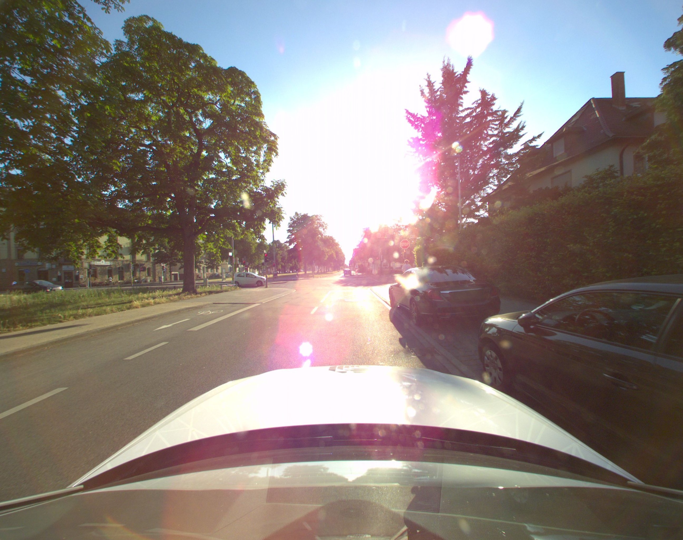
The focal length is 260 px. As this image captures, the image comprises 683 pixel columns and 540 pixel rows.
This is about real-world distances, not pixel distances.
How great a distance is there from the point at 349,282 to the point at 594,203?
2234cm

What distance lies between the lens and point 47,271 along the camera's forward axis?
142ft

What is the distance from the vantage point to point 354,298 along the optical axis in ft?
42.8

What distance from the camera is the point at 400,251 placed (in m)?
48.2

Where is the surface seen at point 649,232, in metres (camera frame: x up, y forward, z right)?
(0.69, 4.91, 5.83)

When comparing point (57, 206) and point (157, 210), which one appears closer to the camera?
point (57, 206)

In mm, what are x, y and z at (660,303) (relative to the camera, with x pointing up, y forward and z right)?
(-211, 1583, 1947)

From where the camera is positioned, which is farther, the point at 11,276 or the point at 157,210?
the point at 11,276

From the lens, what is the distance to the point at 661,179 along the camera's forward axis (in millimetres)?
4542

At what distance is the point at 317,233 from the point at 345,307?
45356 millimetres

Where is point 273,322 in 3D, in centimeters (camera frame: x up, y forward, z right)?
(-149, 709, -202)

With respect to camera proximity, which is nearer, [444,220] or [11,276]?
[444,220]

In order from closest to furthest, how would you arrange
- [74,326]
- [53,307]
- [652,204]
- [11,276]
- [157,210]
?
[652,204] → [74,326] → [53,307] → [157,210] → [11,276]

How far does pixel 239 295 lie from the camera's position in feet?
47.7

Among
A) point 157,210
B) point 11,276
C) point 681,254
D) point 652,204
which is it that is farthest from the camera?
point 11,276

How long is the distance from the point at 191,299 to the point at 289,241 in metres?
41.1

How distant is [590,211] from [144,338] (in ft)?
34.8

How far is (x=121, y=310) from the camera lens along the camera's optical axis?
8973mm

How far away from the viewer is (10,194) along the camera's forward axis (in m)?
7.49

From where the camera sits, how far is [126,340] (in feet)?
17.8

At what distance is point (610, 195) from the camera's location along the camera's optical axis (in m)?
5.62

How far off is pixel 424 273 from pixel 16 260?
67.1m

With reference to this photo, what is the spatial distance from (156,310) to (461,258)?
13.3m
